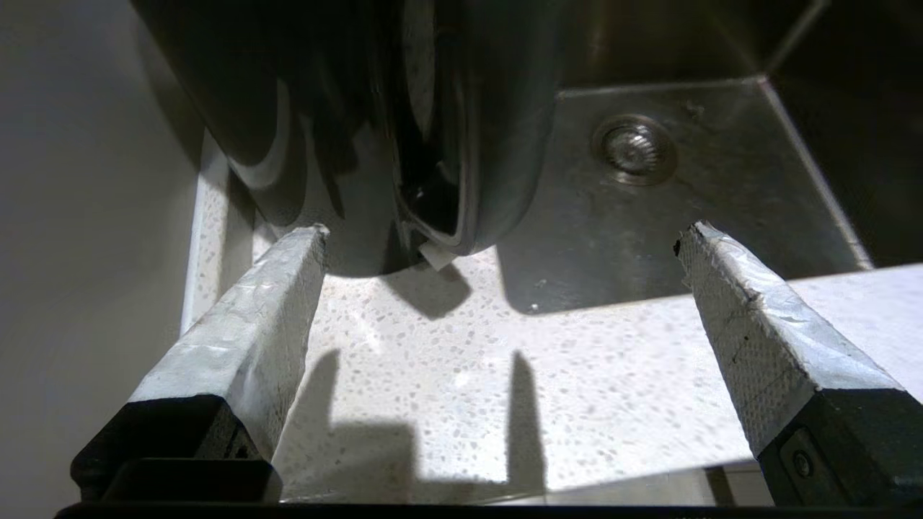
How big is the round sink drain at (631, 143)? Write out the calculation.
True size ≈ 11.2 cm
Edges: (611, 118), (661, 181)
Apparent size = √((661 − 611)² + (181 − 118)²) = 80 px
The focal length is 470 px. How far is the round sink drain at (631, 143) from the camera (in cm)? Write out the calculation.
Distance from the camera = focal length × true size ÷ apparent size = 470 × 11.2 ÷ 80 = 65.8 cm
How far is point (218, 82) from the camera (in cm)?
16.8
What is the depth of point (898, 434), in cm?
7.0
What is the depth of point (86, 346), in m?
0.175
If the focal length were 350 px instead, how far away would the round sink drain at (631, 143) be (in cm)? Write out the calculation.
Distance from the camera = focal length × true size ÷ apparent size = 350 × 11.2 ÷ 80 = 49.0 cm
